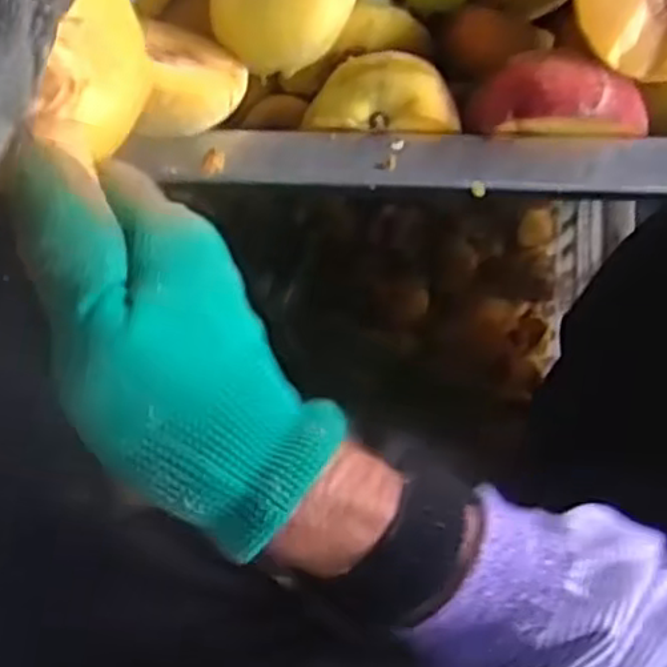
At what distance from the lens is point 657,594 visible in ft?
0.778

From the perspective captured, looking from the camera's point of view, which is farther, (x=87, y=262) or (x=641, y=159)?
(x=641, y=159)

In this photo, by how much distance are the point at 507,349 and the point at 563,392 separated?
0.123 metres

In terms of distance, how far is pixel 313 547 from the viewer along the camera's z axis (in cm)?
22.6

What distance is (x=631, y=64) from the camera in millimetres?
327

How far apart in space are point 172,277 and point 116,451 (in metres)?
0.048

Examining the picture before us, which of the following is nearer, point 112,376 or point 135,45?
point 112,376

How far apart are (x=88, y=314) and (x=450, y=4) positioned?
217 millimetres

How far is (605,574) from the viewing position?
0.234 meters

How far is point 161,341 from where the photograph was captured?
8.25 inches

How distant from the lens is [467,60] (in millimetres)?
361

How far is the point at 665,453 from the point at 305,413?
0.263 metres

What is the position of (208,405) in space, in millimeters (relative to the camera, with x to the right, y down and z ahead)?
(-32, 18, 213)

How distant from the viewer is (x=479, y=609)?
0.227 meters

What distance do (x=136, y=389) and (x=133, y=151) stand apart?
0.155 meters

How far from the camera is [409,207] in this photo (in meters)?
0.619

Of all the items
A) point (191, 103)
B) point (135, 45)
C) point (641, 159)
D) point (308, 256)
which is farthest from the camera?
point (308, 256)

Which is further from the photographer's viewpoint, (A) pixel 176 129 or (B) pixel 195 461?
(A) pixel 176 129

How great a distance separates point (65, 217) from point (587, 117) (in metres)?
0.203

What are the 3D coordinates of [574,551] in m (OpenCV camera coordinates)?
(0.067, 0.061, 0.238)

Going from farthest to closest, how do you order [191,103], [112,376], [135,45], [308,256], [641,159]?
[308,256] → [641,159] → [191,103] → [135,45] → [112,376]

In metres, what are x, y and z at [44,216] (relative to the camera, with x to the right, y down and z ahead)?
(-0.075, -0.030, 0.215)

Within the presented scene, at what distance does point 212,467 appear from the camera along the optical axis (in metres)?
0.214
